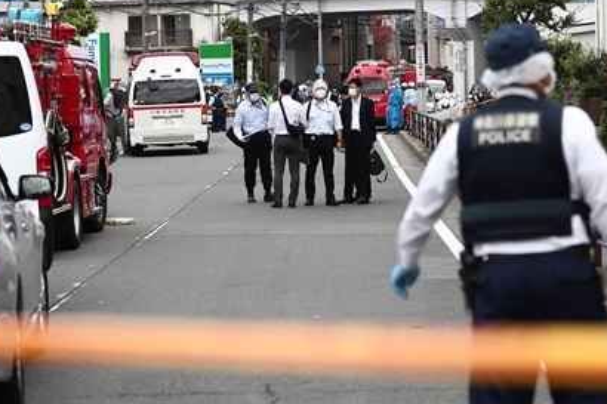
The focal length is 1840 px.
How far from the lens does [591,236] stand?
6.59m

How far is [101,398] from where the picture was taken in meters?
10.1

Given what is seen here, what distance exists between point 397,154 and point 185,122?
22.4 feet

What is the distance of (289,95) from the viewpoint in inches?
1034

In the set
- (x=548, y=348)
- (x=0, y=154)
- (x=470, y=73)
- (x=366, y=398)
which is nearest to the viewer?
(x=548, y=348)

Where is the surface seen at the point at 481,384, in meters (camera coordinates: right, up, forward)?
(0.63, -0.65, 6.55)

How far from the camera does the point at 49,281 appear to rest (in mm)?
16645

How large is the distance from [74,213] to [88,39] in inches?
1543

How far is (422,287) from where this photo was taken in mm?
15756

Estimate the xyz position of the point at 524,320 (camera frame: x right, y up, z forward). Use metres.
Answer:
(0.77, -0.41, 6.45)

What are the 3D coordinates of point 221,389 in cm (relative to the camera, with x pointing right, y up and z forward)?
(-47, -107, 1043)

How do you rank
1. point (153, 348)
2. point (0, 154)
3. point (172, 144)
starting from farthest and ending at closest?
1. point (172, 144)
2. point (0, 154)
3. point (153, 348)

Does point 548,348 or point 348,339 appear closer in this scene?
point 548,348

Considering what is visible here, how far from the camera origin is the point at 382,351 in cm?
1249

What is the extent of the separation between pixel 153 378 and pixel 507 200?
4.85m

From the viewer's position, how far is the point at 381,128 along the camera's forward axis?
61.3 m

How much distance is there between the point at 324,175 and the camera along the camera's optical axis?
2665cm

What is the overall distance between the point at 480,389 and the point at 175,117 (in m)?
40.0

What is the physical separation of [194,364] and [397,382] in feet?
4.74

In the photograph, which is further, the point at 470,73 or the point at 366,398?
the point at 470,73

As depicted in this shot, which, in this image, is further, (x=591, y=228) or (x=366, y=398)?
(x=366, y=398)

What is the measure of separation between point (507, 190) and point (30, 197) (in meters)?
4.63

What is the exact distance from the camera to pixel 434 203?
6628 mm
